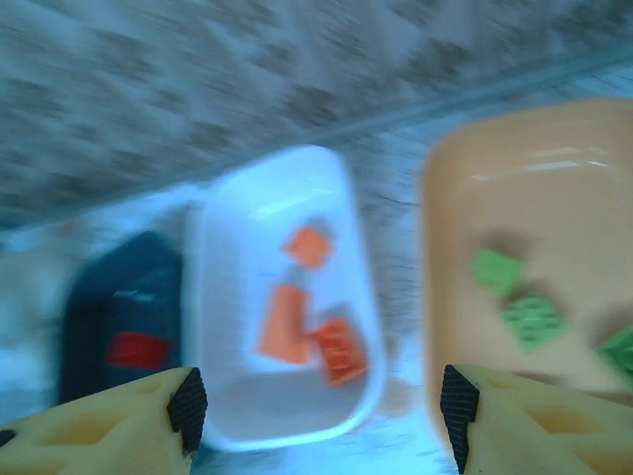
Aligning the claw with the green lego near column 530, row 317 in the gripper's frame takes 147 mm to the right and 91 mm down.
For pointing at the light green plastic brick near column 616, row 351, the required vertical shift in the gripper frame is down.
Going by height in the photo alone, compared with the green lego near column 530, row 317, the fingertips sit lower.
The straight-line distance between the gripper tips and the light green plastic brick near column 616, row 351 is 243 mm.
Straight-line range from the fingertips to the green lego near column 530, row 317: 226 mm.
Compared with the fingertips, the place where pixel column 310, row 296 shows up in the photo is higher.
